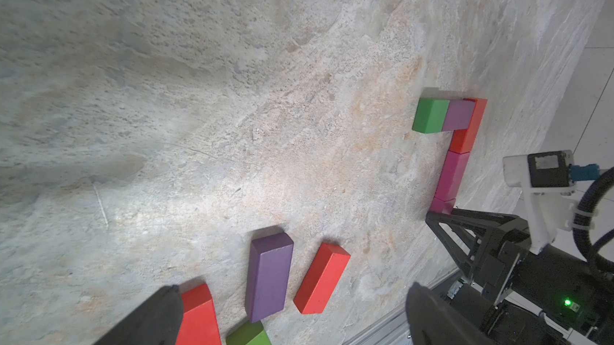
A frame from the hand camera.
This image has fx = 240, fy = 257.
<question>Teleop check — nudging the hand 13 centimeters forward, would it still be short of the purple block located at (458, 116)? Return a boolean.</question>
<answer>True</answer>
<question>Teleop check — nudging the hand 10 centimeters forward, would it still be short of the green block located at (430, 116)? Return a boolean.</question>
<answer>True</answer>
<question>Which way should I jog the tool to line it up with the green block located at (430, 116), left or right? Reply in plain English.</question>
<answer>Relative to my fingers, the green block located at (430, 116) is on my right.</answer>
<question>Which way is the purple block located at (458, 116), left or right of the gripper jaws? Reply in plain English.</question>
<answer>Relative to the gripper, the purple block located at (458, 116) is on the right.</answer>
